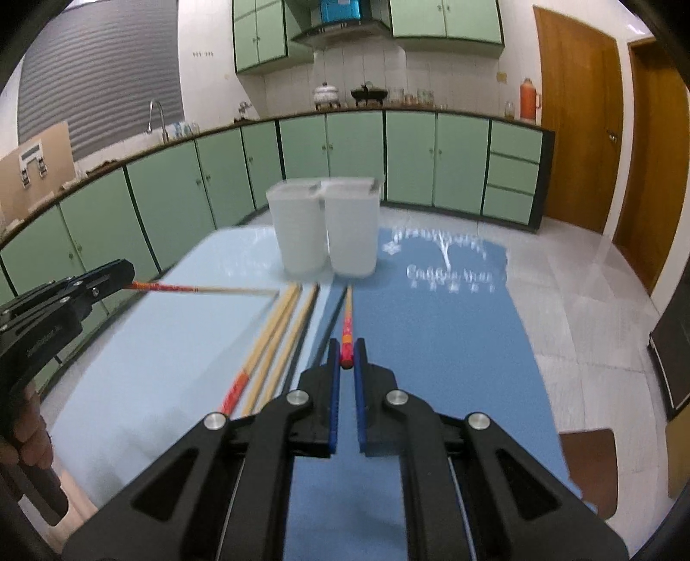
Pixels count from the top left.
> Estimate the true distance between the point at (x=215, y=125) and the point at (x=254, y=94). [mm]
653 mm
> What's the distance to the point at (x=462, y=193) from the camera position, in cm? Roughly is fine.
169 cm
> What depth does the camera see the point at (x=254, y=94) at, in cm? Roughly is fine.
217 cm
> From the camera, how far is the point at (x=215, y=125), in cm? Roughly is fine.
191 cm
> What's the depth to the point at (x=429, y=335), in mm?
282 mm
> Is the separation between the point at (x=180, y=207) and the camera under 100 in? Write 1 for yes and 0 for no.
1
